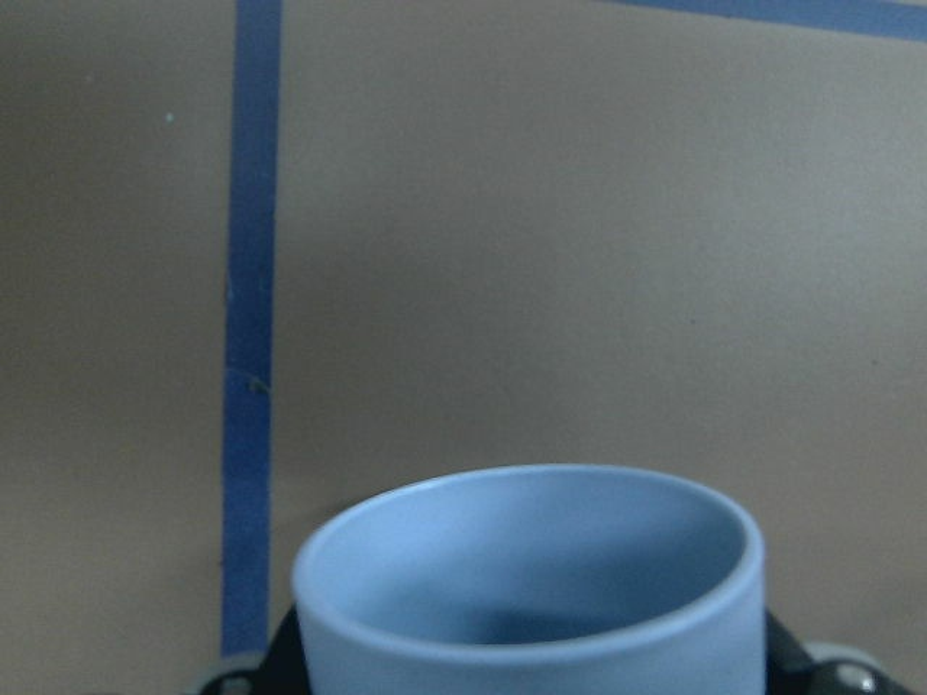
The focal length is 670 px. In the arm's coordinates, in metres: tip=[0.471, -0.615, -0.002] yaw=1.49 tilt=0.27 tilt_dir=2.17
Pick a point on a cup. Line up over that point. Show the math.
Cup: at (545, 578)
Going straight down, the gripper lands at: (516, 591)
Offset right in the image ≈ 0.006 m
Offset up in the image ≈ 0.003 m
Image right, in the arm's axes = (cos(yaw), sin(yaw)) = (cos(1.49), sin(1.49)) = (0.081, 0.997)
Image up, in the arm's axes = (-sin(yaw), cos(yaw)) = (-0.997, 0.081)
Move = offset right · image right + offset up · image up = 0.006 · (0.081, 0.997) + 0.003 · (-0.997, 0.081) = (-0.003, 0.006) m
New position = tip + move = (0.471, -0.615) + (-0.003, 0.006) = (0.468, -0.609) m
Length of the move = √((-0.003)² + 0.006²) = 0.007 m
Lined up to begin with (within 0.02 m)? 0.007 < 0.02, so yes
